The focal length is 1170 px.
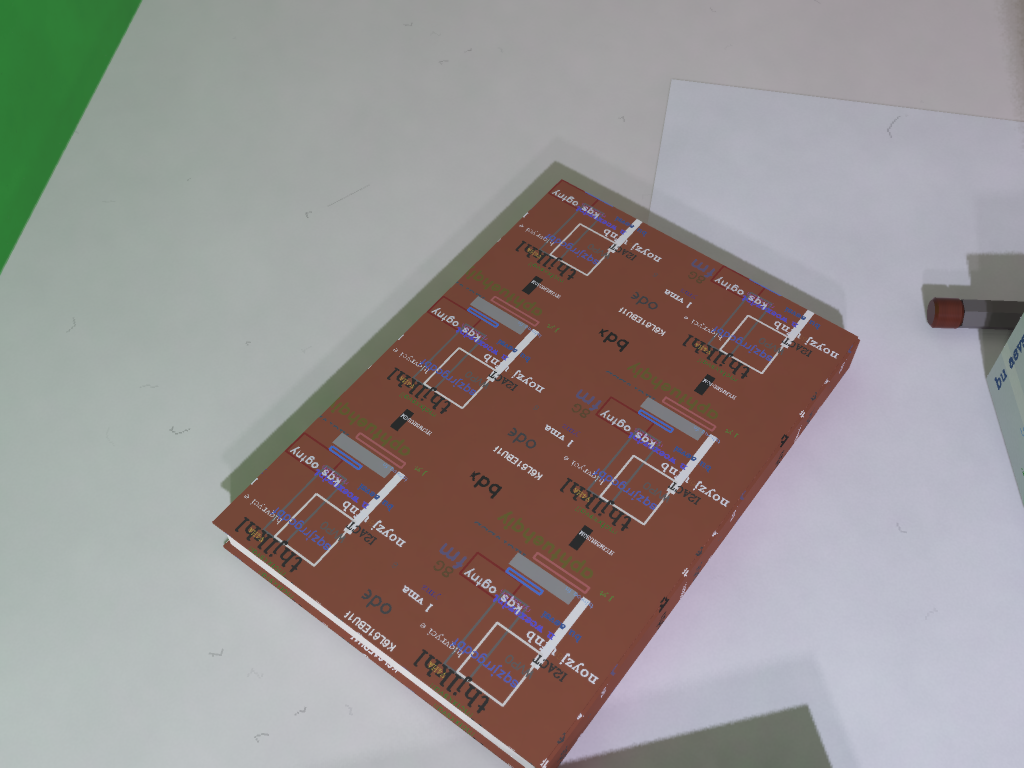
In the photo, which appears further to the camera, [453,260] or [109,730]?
[453,260]

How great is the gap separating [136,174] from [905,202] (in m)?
0.30

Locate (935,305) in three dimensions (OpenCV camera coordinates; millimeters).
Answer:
(146, -27, 401)

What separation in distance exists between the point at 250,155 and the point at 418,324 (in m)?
0.12

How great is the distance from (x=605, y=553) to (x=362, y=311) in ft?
0.44

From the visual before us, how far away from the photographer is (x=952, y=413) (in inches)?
15.26

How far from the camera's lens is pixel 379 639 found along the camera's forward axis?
32.5 centimetres

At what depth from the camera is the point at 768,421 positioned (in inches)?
14.42

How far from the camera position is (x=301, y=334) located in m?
0.41

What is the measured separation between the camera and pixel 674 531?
0.34 m

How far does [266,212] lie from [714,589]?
0.22 m

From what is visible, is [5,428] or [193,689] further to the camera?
[5,428]

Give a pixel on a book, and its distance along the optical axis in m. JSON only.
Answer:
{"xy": [540, 469], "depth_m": 0.357}

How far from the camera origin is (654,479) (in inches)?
13.95

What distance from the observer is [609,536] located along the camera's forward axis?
0.34 metres

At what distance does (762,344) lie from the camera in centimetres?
38.4

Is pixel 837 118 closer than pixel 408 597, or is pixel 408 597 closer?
pixel 408 597

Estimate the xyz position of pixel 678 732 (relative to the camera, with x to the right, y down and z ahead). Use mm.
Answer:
(47, 98, 327)
